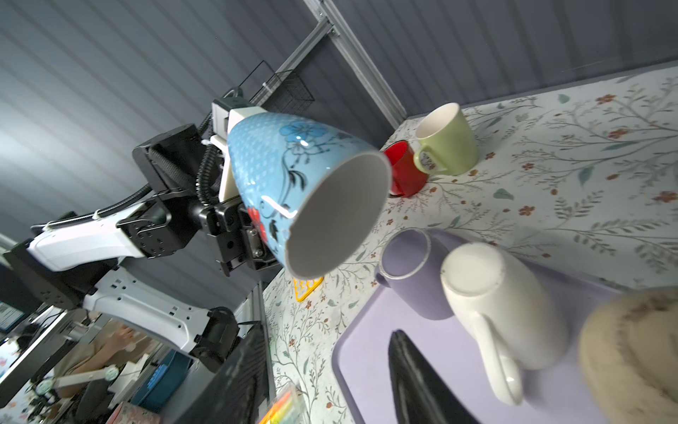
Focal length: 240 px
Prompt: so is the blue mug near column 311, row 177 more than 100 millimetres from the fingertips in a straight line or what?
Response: no

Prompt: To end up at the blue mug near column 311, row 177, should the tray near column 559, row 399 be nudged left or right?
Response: left

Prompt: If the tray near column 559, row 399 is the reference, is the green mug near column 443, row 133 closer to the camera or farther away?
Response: farther

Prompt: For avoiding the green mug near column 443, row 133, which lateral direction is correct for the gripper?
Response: left

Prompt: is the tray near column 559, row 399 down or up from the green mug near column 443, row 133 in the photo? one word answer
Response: down

